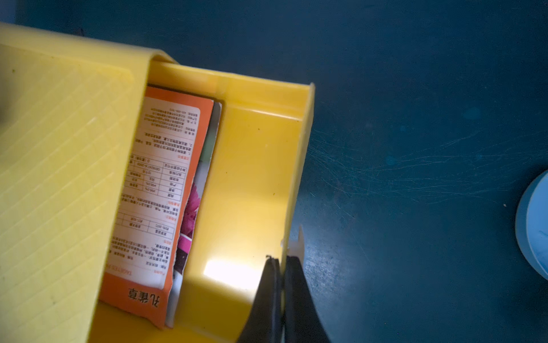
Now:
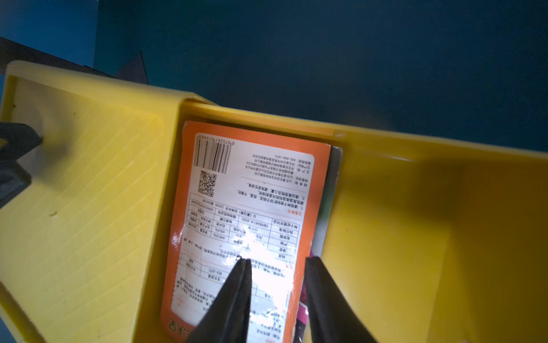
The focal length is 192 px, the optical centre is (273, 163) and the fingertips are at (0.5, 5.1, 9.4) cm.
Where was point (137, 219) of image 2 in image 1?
[102, 175]
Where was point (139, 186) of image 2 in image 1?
[103, 141]
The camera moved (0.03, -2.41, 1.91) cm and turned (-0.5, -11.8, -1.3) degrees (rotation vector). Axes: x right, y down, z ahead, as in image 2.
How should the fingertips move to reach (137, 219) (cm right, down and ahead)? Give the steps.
In image 1: (102, 175)
Lens distortion: small
With the camera's turn undone = (102, 175) rotated by (0.5, 11.8, 1.3) degrees = (163, 169)
Disparity in y = 169 − 219 = -50 px
Pixels from centre = 169 − 163 = 6 px
Depth = (focal length × move down − pixels from centre × move ahead) ÷ disparity = (192 × (-2.41) − 6 × 1.91) ÷ (-50) = (-462.72 − 11.46) ÷ (-50) = -474.18 ÷ (-50) = 9.5 cm
Right of the camera ≈ -6.7 cm
Down from the camera ≈ 2.6 cm
Offset = (right, down, depth) − fingertips = (-6.7, 2.6, 9.5) − (0.5, 5.1, 9.4) = (-7.2, -2.5, 0.1) cm
Is that point where the fingertips would close? no
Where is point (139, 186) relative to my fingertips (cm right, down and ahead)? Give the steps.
In image 1: (103, 141)
Lens distortion: small, but non-square pixels can throw off triangulation
Depth ≈ 10.5 cm
Right of the camera = (x − centre x) × depth ÷ focal length = (139 − 273) × 10.5 ÷ 192 = -7.3 cm
Down from the camera = (y − centre y) × depth ÷ focal length = (186 − 163) × 10.5 ÷ 192 = 1.3 cm
Offset = (right, down, depth) − fingertips = (-7.3, 1.3, 10.5) − (0.5, 5.1, 9.4) = (-7.8, -3.8, 1.1) cm
Is that point where the fingertips would close? no
